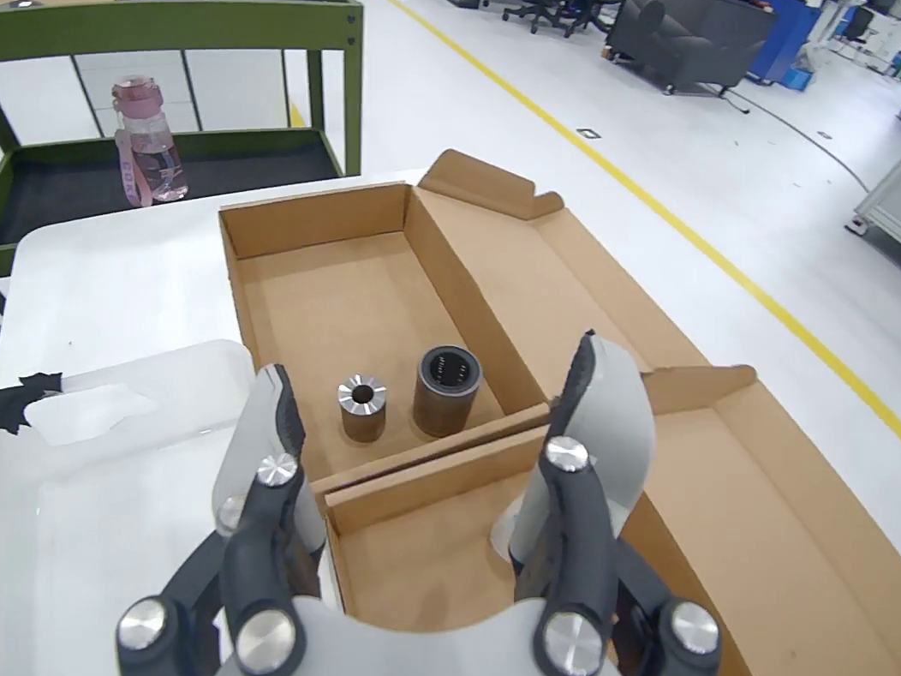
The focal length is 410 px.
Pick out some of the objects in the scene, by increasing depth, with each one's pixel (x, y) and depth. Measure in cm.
1. silver metal cylinder: [361, 398], 34.1 cm
2. silver metal cylinder: [449, 379], 35.2 cm
3. flat cardboard piece: [329, 288], 45.8 cm
4. pink water bottle: [152, 168], 75.0 cm

